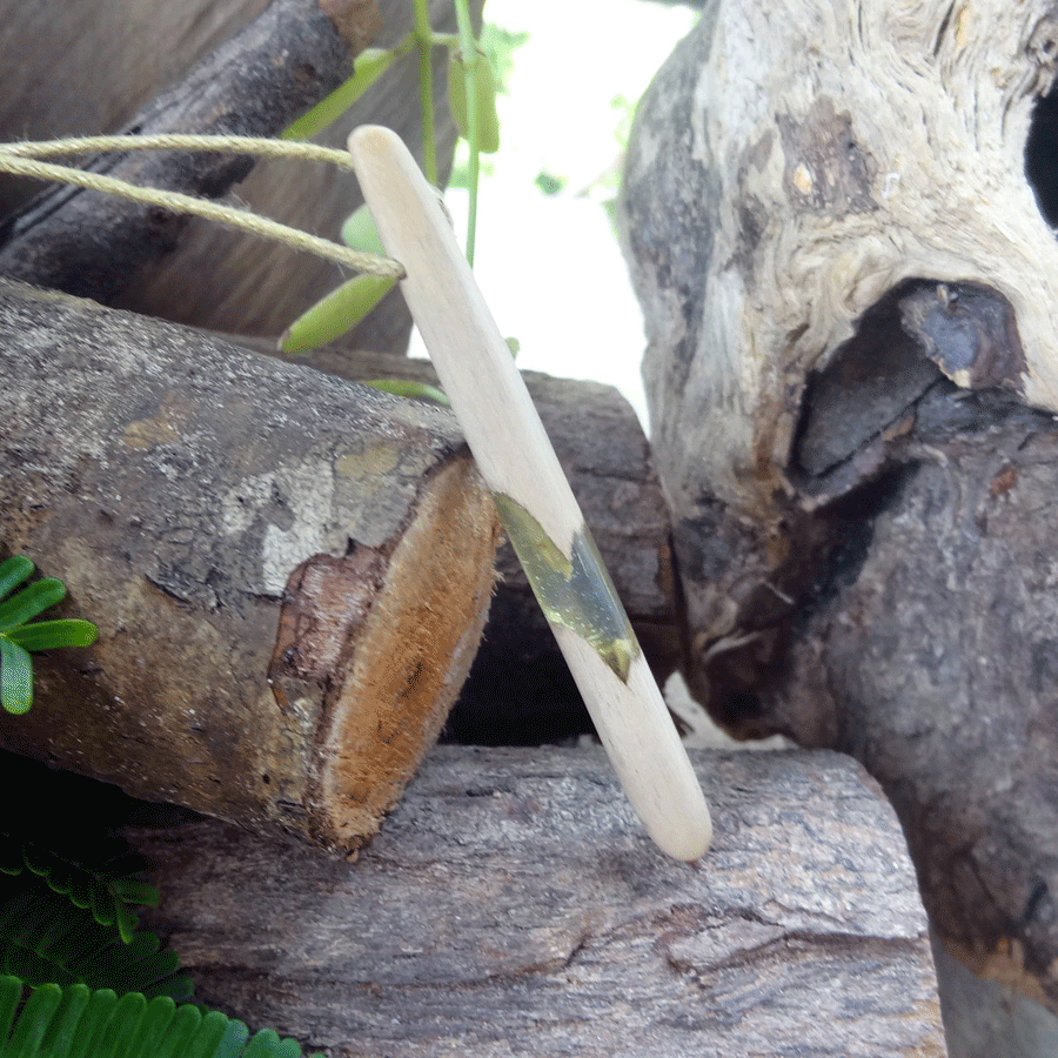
Q: is the camera less than 12 inches away from the transparent green resin at (573, 587)
Reply YES or NO.
A: YES.
Q: What distance separates the green leaf at (335, 313) from the camera? Tell me briefly.
A: Looks like 5.7 inches.
Q: What margin of depth does the point at (925, 728) have over the point at (109, 701)? Tell me briefly.
A: Looks like 1.7 inches.
Q: What depth would a depth sensor at the camera report for the cut log end at (386, 653)? Answer in a sentence.
A: It's 4.6 inches away.
